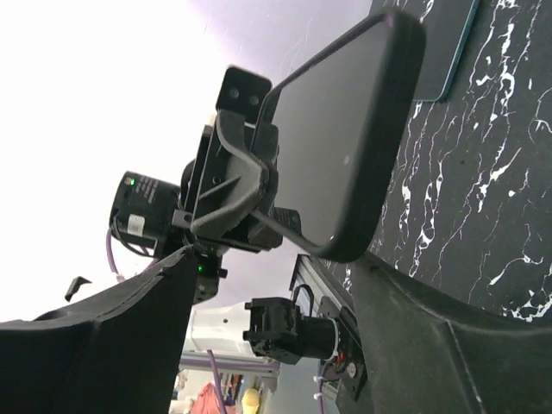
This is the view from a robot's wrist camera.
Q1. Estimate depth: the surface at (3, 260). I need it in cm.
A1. 72.1 cm

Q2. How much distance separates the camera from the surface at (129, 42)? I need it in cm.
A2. 68.2 cm

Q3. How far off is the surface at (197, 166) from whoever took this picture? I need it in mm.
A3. 260 mm

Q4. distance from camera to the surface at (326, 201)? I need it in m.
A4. 0.101 m

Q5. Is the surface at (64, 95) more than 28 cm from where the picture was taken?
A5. yes

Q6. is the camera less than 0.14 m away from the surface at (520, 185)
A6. no

